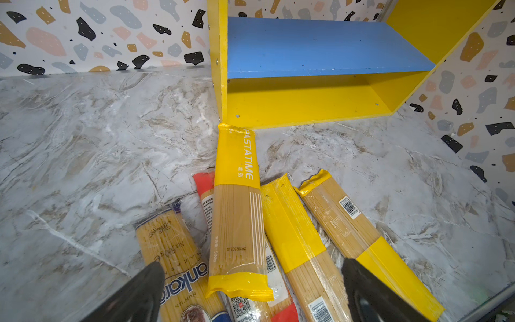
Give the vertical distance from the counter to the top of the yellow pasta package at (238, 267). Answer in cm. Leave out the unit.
5.9
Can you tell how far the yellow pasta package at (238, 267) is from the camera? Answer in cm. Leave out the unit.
24.6
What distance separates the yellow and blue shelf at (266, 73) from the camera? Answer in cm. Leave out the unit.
32.9
